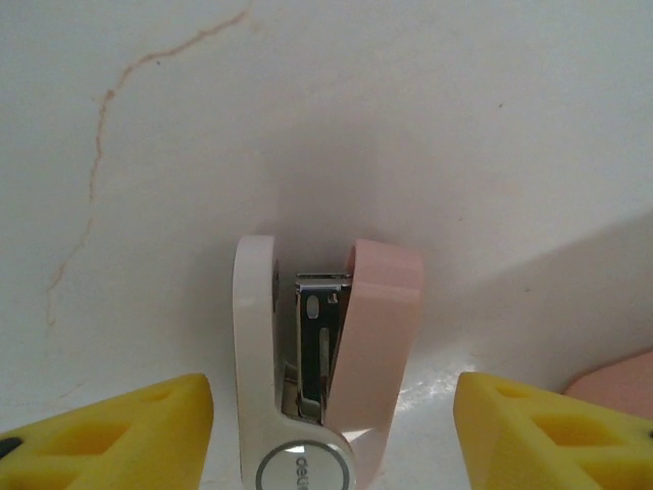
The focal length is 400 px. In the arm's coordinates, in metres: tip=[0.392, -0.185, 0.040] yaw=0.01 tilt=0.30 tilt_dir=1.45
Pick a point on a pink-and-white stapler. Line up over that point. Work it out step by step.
Pink-and-white stapler: at (380, 327)
Spot straight below the gripper: (333, 393)
Error right in the image ≈ 0.009 m
Error up in the image ≈ 0.018 m
Image right, in the arm's axes = (cos(yaw), sin(yaw)) = (cos(0.01), sin(0.01)) = (1.000, 0.010)
Image up, in the arm's axes = (-sin(yaw), cos(yaw)) = (-0.010, 1.000)
Move = error right * image right + error up * image up = 0.009 * (1.000, 0.010) + 0.018 * (-0.010, 1.000) = (0.009, 0.018) m
Goal = tip + move = (0.392, -0.185) + (0.009, 0.018) = (0.401, -0.167) m
Distance to move = sqrt(0.009^2 + 0.018^2) = 0.02012 m
Lined up to begin with (within 0.02 m)? 0.02012 >= 0.02, so no
